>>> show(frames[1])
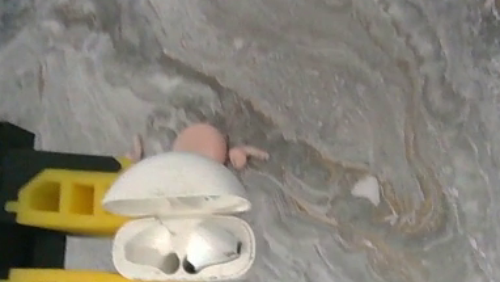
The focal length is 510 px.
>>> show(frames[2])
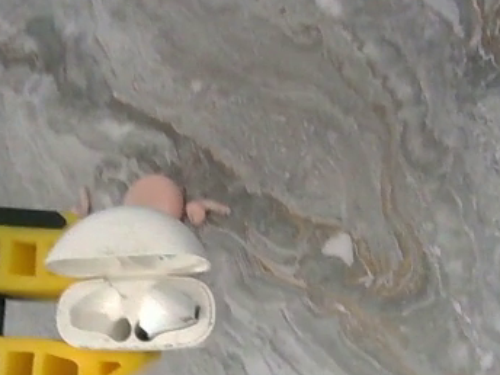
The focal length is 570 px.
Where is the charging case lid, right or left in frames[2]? left
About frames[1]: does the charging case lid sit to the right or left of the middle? left
